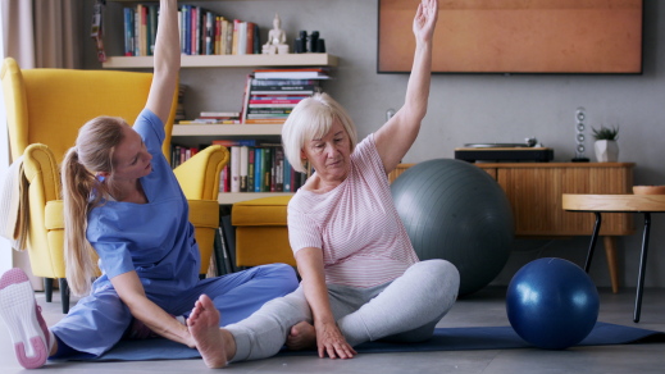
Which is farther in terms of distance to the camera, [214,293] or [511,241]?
[511,241]

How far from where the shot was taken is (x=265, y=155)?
15.9 feet

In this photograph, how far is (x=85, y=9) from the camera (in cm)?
520

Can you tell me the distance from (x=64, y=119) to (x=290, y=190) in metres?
1.26

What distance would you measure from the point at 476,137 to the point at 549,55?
0.56m

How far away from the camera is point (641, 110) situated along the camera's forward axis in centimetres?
468

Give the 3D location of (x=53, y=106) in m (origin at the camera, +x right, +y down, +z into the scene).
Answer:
(-1.26, -0.36, 4.12)

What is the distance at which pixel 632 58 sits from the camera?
459cm

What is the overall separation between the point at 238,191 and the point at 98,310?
2427 millimetres

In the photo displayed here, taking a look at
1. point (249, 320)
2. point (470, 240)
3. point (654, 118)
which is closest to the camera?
point (249, 320)

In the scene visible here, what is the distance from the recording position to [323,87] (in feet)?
16.2

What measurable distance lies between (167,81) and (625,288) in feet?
9.21

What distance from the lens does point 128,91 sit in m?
4.28

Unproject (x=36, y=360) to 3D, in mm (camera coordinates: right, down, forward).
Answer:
(-736, 431, 2278)

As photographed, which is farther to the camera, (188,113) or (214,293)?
(188,113)

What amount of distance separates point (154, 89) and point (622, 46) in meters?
2.75

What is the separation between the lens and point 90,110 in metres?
4.20

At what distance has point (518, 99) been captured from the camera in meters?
4.77

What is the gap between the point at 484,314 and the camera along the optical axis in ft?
11.4

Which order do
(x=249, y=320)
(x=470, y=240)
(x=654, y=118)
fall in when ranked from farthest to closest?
1. (x=654, y=118)
2. (x=470, y=240)
3. (x=249, y=320)

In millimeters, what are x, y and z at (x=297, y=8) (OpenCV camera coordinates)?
(-188, -972, 4980)

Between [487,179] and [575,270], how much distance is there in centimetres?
155

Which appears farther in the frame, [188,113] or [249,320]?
[188,113]
